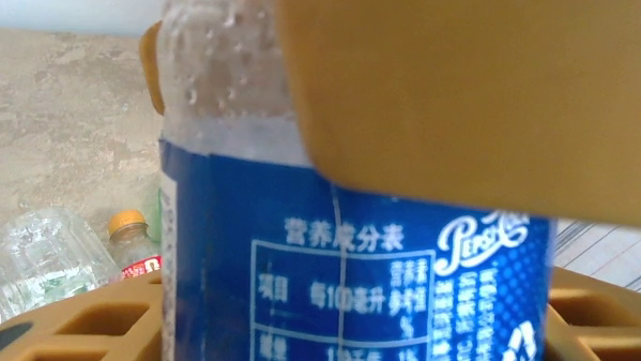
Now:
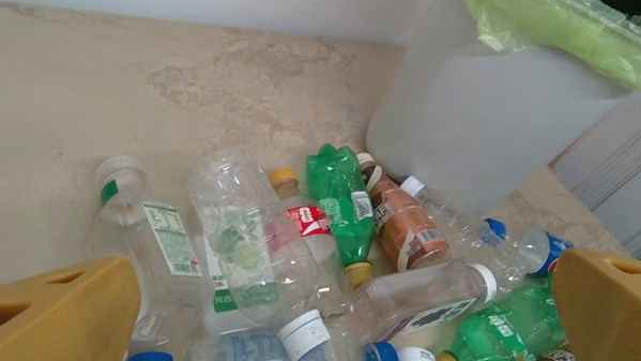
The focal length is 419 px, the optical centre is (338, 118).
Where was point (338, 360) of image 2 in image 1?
out of view
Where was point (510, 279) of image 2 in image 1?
hidden
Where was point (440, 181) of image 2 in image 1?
hidden
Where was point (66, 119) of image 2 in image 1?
out of view
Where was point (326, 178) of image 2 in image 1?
hidden
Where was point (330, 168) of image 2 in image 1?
hidden
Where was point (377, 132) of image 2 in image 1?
hidden
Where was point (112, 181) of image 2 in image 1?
out of view
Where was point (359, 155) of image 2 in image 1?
hidden
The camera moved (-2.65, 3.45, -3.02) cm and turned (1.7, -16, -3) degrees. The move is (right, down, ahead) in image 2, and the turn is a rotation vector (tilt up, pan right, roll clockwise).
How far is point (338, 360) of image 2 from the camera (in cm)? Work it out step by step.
Same point in image 1: out of view, so can't triangulate
Depth by eye ≈ 30.1 cm
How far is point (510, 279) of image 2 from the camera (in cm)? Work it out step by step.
Same point in image 1: hidden, so can't triangulate
Depth by eye ≈ 44.4 cm
